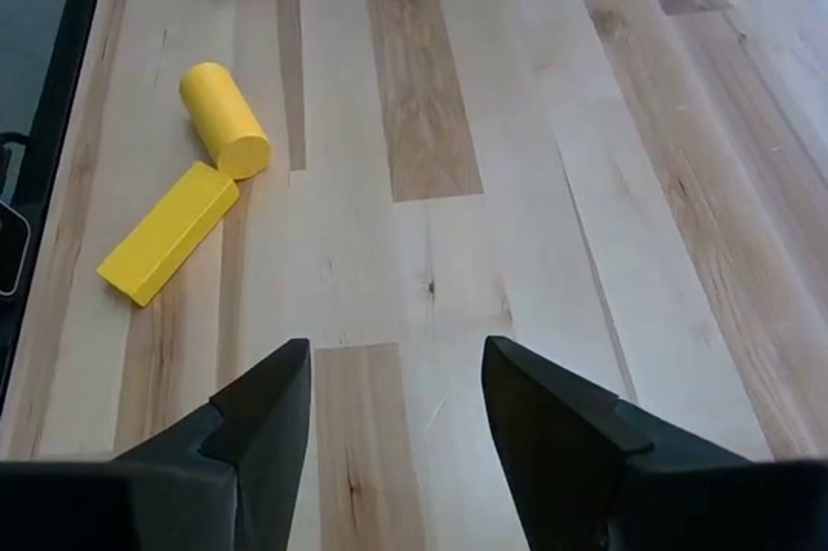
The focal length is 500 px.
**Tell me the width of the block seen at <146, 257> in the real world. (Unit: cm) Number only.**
2.8

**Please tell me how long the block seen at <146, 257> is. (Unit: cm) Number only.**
7.5

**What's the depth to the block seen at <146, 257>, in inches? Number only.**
9.2

